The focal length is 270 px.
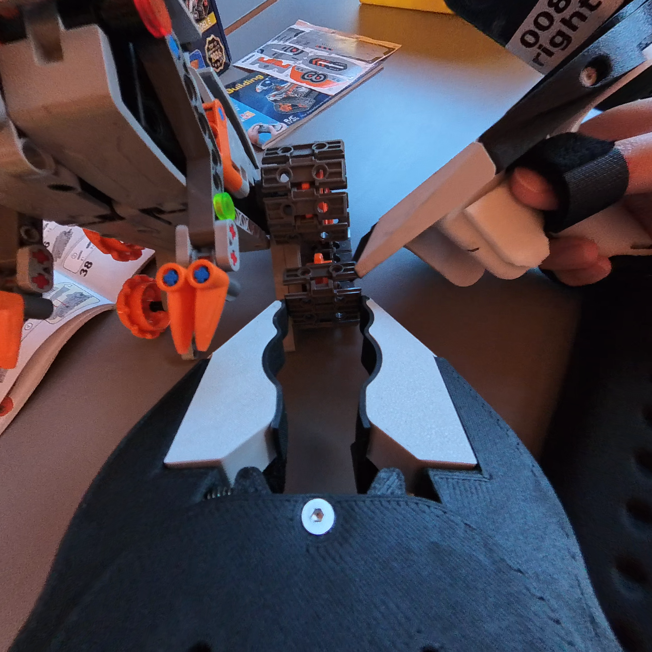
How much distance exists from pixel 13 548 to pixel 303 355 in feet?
0.582

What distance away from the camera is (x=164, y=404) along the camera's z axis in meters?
0.077

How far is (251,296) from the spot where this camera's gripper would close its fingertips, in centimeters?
6.7

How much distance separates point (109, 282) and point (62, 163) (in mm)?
172

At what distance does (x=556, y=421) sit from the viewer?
0.456 ft

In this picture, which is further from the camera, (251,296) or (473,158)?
(251,296)

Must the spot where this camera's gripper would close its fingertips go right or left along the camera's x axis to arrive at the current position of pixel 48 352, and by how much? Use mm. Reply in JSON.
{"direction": "left", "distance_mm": 177}

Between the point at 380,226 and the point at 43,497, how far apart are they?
0.227m

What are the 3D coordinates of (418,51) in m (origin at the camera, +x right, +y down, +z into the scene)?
(0.108, -0.322, 0.321)

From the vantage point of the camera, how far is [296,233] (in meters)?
0.132

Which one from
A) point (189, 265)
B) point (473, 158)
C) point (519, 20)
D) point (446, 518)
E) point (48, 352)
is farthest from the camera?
point (48, 352)

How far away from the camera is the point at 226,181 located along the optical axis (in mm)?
97

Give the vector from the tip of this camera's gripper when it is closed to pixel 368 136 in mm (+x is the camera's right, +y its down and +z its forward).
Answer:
(41, -166, 107)

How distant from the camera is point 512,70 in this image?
11.21 inches

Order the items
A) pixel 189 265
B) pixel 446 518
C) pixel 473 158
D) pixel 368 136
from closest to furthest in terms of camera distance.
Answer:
pixel 446 518, pixel 189 265, pixel 473 158, pixel 368 136

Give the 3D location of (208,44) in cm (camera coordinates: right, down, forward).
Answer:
(-13.4, -31.9, 31.1)

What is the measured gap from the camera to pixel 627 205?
129 millimetres

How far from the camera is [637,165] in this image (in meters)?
0.099

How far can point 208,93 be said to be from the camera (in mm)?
91

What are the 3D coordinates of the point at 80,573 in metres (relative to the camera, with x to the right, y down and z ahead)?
(-0.042, 0.042, 0.047)

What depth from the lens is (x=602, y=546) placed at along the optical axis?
0.105m

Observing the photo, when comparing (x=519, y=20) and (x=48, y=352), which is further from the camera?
(x=48, y=352)

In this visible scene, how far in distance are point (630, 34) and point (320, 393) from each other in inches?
7.29

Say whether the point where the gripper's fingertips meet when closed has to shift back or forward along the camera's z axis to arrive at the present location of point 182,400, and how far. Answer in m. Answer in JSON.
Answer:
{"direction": "back", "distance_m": 0.075}

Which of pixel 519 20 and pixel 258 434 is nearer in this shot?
pixel 258 434

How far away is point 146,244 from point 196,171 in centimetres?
5.9

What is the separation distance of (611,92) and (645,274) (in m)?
0.112
